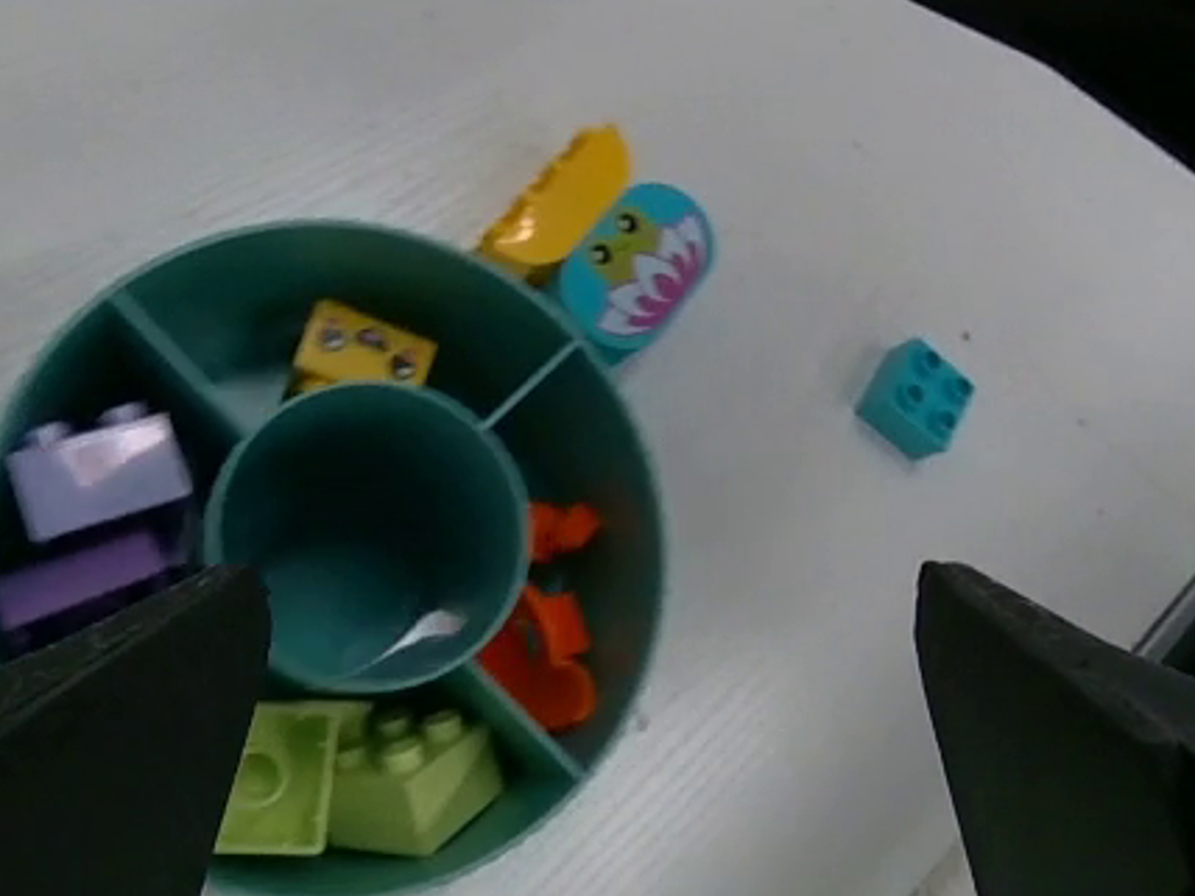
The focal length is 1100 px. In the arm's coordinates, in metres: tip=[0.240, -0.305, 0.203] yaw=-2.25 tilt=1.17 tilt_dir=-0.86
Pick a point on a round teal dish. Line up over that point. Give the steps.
Round teal dish: pixel (124, 355)
Where the gripper would land: (439, 639)
Offset right in the picture ~ -0.067 m
Offset up in the picture ~ 0.062 m
Picture right, in the arm's axes = (cos(yaw), sin(yaw)) = (cos(-2.25), sin(-2.25)) = (-0.628, -0.778)
Picture up, in the arm's axes = (-sin(yaw), cos(yaw)) = (0.778, -0.628)
Move = offset right * picture right + offset up * picture up = -0.067 * (-0.628, -0.778) + 0.062 * (0.778, -0.628) = (0.090, 0.013) m
Goal = tip + move = (0.240, -0.305) + (0.090, 0.013) = (0.330, -0.292) m
Distance to move = sqrt(0.090**2 + 0.013**2) = 0.091 m
Lined up already (within 0.02 m)? 0.091 >= 0.02, so no
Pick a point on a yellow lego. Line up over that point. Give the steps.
Yellow lego: pixel (582, 185)
Where the gripper would land: (439, 639)
Offset right in the picture ~ 0.057 m
Offset up in the picture ~ 0.150 m
Picture right, in the arm's axes = (cos(yaw), sin(yaw)) = (cos(-2.25), sin(-2.25)) = (-0.628, -0.778)
Picture up, in the arm's axes = (-sin(yaw), cos(yaw)) = (0.778, -0.628)
Move = offset right * picture right + offset up * picture up = 0.057 * (-0.628, -0.778) + 0.150 * (0.778, -0.628) = (0.081, -0.139) m
Goal = tip + move = (0.240, -0.305) + (0.081, -0.139) = (0.321, -0.444) m
Distance to move = sqrt(0.081**2 + (-0.139)**2) = 0.161 m
Lined up already (within 0.02 m)? 0.161 >= 0.02, so no
